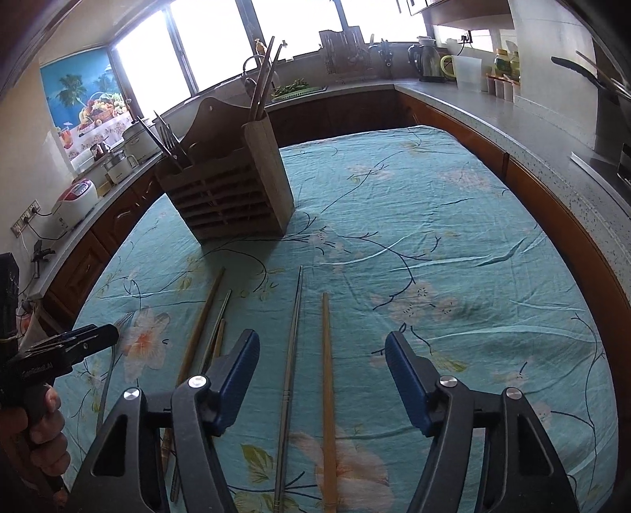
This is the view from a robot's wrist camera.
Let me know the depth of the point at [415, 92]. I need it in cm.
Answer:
61.3 centimetres.
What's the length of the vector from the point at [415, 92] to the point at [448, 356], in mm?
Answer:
847 millimetres.
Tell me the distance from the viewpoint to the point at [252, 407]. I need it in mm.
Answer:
148 millimetres.
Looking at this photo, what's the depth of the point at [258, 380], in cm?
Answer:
16.2 centimetres.
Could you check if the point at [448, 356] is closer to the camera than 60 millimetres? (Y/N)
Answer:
N.
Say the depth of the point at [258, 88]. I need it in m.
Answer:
0.187 metres.
